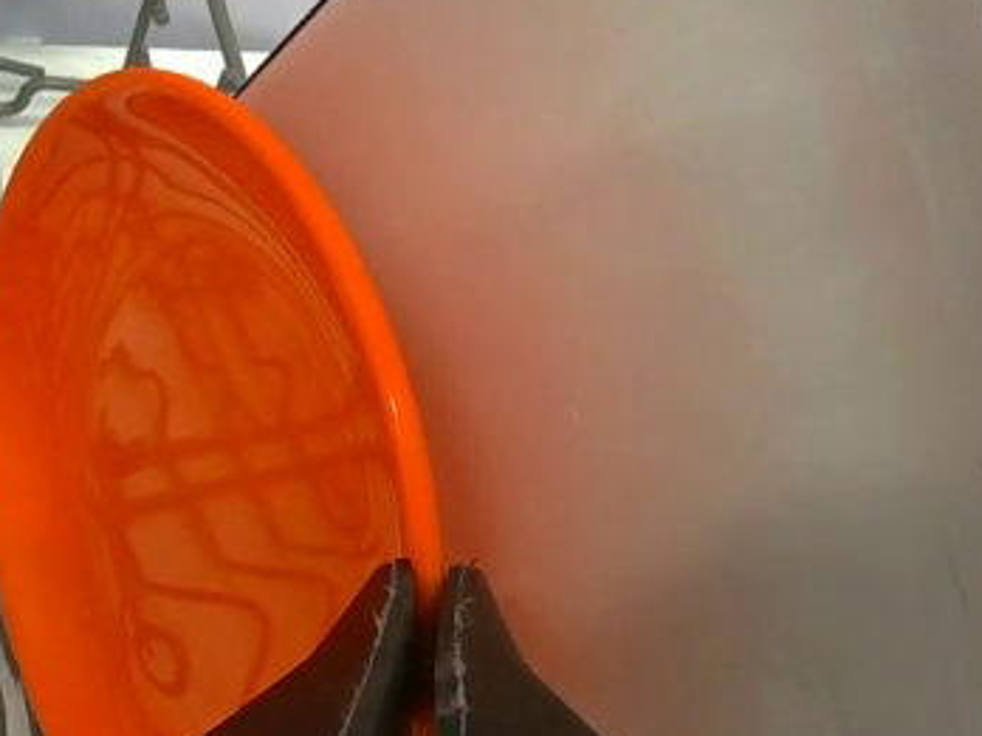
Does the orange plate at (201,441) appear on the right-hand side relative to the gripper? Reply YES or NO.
NO
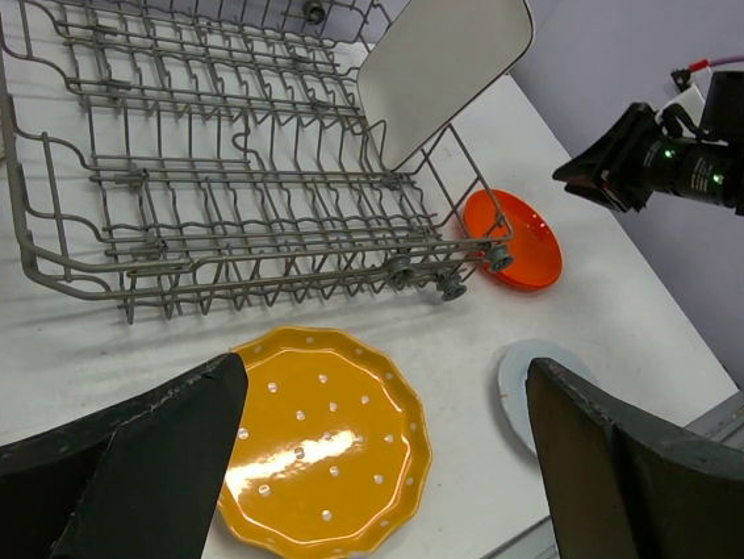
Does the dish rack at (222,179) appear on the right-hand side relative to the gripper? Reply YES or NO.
NO
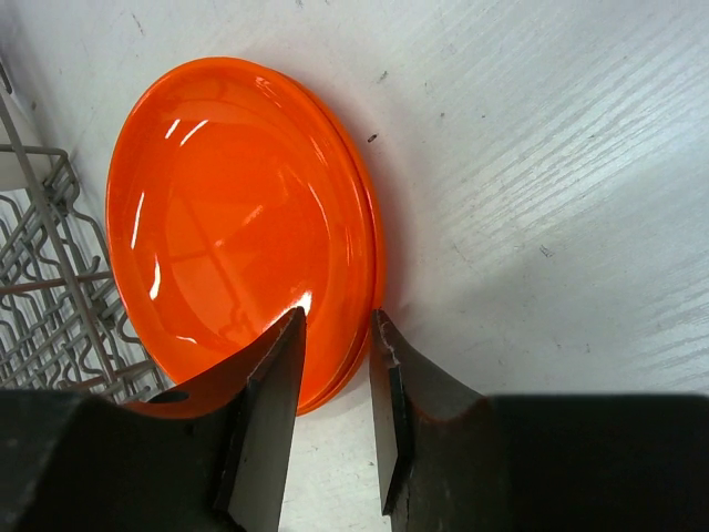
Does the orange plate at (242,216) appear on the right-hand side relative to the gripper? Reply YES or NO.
NO
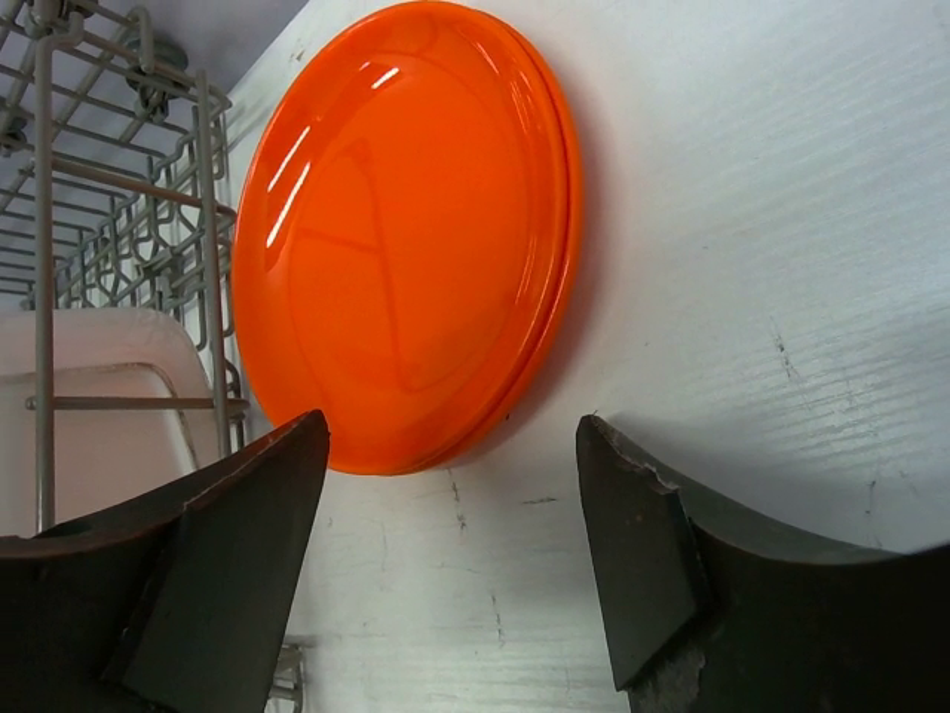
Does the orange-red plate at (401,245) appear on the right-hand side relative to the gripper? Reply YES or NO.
NO
